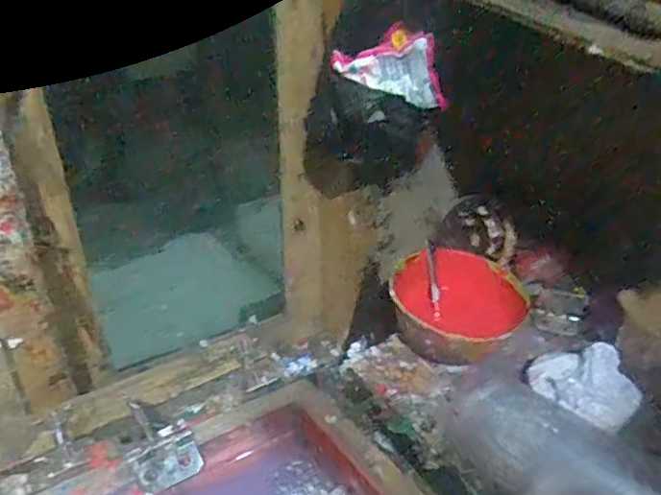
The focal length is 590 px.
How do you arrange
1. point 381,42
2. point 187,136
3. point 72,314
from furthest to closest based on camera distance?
point 187,136 > point 72,314 > point 381,42

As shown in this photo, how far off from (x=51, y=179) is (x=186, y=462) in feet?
1.14

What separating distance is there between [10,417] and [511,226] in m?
0.66

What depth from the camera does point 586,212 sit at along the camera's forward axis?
728 mm

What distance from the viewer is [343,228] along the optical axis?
85.2 centimetres

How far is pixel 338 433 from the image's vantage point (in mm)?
567

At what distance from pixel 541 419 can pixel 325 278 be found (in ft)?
1.36

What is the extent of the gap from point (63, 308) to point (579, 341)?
633mm

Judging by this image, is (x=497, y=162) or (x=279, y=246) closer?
(x=497, y=162)

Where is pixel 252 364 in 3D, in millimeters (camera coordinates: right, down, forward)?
(-88, 131, 664)

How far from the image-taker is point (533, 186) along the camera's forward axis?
30.65 inches

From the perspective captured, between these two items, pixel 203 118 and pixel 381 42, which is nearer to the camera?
pixel 381 42

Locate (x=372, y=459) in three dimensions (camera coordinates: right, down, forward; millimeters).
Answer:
(38, 194, 541)

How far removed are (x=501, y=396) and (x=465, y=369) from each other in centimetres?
12.2

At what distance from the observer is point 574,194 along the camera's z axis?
2.399ft

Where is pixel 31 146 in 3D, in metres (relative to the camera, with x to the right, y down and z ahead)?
(-0.320, -0.108, 0.629)

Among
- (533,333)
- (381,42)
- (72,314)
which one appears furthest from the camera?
(533,333)

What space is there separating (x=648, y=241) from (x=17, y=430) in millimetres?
732

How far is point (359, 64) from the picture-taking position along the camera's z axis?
0.64 metres

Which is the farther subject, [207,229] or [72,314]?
[207,229]

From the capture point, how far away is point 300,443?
1.886 ft

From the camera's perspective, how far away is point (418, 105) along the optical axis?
0.64 meters

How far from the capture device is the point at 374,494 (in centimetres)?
51.7
